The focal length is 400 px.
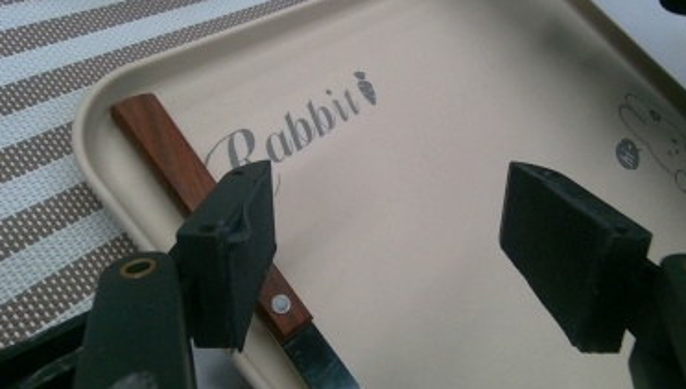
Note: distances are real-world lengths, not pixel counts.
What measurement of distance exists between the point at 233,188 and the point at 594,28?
0.362 meters

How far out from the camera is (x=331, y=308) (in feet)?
0.471

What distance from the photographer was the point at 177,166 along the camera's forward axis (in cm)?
13.5

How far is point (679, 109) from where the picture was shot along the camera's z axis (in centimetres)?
31.5

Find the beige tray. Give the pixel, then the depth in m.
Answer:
[473, 74], 0.237 m

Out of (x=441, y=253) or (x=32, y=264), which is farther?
(x=441, y=253)

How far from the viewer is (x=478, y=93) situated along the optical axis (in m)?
0.231

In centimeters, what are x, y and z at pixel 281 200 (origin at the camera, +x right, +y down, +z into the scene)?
(-2.4, 0.2, 15.5)

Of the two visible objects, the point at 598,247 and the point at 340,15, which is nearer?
the point at 598,247

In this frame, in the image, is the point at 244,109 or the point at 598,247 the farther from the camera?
the point at 244,109

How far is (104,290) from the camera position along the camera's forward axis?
0.063 meters

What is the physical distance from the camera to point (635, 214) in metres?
0.237

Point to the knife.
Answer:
(207, 185)

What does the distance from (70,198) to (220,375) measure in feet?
0.244

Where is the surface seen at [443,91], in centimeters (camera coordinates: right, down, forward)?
(5.6, -5.7, 22.0)

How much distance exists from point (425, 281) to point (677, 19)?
468 mm

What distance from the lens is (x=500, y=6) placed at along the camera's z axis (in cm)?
28.7

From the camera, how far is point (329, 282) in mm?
147

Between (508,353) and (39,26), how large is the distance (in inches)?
8.83
